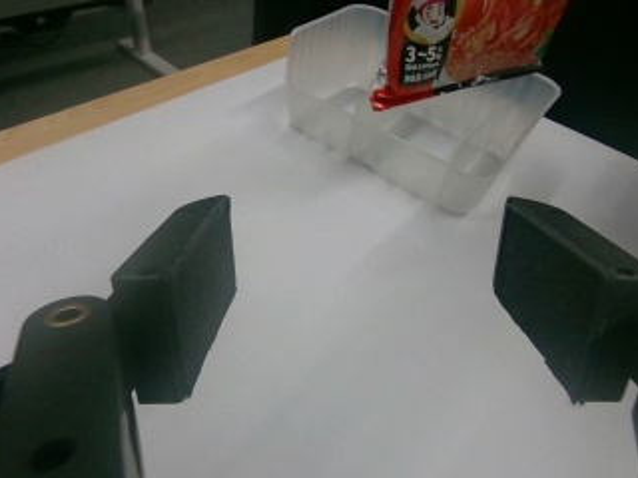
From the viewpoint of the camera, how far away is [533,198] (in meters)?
0.42

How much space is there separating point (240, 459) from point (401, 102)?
256 millimetres

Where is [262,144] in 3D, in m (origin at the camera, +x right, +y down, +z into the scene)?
(-0.056, -0.094, 0.434)

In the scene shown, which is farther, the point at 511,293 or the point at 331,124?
the point at 331,124

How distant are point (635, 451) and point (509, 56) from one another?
0.28 metres

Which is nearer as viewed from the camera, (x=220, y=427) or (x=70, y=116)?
(x=220, y=427)

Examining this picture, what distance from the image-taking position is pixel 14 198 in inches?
13.84

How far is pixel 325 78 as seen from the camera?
1.583ft

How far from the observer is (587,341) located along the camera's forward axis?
0.247 feet

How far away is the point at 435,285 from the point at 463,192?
9.0 centimetres

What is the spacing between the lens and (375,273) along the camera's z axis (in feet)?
1.11

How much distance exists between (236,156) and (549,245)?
14.34 inches

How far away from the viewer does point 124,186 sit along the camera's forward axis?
0.37 meters

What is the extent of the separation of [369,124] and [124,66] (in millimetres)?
1666

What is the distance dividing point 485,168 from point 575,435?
260 millimetres

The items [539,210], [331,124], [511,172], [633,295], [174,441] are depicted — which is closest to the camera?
[633,295]

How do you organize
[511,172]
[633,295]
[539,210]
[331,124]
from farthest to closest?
[511,172]
[331,124]
[539,210]
[633,295]

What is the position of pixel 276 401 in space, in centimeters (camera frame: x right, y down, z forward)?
(-2.6, 9.8, 26.3)

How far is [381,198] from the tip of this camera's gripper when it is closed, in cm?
29.8

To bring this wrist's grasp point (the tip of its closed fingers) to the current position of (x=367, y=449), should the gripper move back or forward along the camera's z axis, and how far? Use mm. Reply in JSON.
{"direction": "forward", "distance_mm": 142}

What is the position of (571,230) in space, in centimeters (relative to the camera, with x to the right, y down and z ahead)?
(5.1, -0.2, 8.6)

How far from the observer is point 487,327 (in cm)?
31.5

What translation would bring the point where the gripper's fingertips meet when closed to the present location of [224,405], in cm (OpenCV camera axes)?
(-6.6, 10.3, 15.1)

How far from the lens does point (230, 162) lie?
1.346ft

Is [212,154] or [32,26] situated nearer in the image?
[212,154]

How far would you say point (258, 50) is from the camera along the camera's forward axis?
1.934 feet

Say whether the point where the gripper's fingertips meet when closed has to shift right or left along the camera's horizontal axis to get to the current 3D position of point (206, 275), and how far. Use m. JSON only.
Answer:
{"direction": "left", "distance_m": 0.032}
